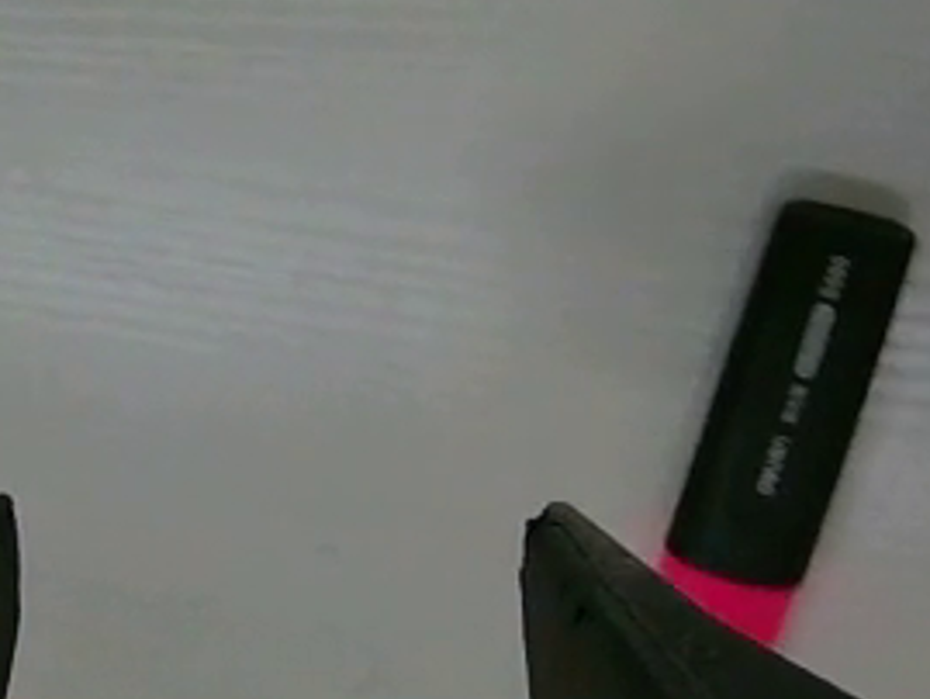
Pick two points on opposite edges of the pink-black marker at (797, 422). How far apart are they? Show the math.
Real size ~ 2.5 cm
Edge pixels: (714, 394), (848, 439)
Size in pixels = sqrt((848 - 714)**2 + (439 - 394)**2) = 141 px
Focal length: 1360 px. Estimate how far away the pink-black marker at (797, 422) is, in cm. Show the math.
Distance from the camera = focal length * real size / size in pixels = 1360 * 2.5 / 141 = 24.1 cm
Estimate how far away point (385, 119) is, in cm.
25.3
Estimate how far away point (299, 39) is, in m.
0.250
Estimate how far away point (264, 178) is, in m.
0.265
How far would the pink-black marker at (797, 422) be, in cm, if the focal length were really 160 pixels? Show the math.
Distance from the camera = focal length * real size / size in pixels = 160 * 2.5 / 141 = 2.8 cm
